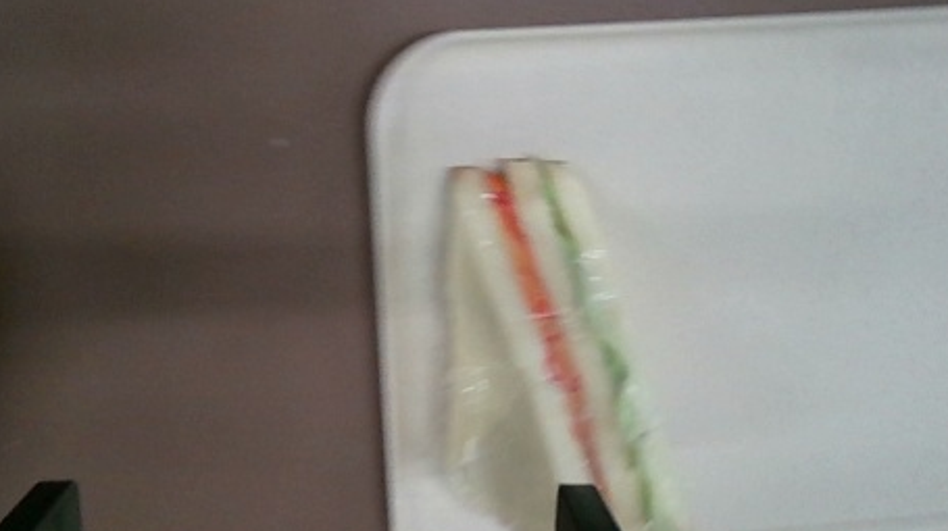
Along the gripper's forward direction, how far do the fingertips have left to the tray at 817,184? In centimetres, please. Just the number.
17.2

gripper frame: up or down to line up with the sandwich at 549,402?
down

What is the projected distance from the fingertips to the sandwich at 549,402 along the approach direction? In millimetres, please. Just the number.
140

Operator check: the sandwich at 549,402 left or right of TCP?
right

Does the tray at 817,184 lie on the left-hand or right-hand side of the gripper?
right

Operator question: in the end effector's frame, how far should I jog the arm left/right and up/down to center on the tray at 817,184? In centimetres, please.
18.9 right; 4.5 up

